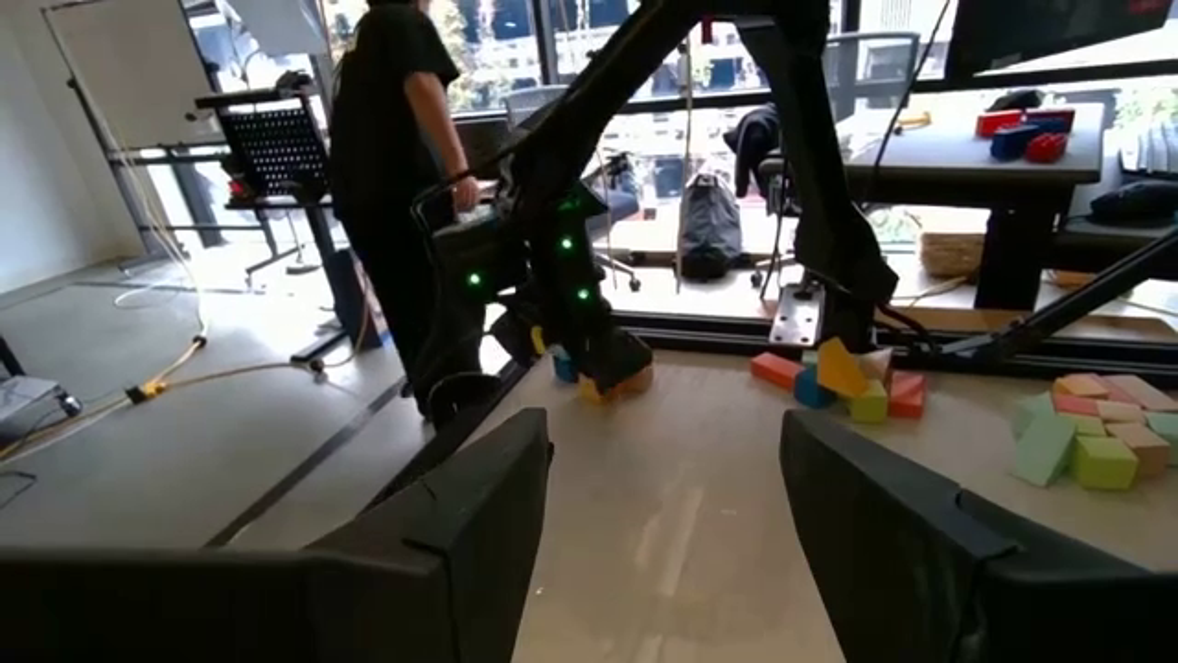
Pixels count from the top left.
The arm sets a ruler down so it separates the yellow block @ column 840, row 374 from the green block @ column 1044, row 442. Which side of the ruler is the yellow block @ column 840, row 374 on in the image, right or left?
left
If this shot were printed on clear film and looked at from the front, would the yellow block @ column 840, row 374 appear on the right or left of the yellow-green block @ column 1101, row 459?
left
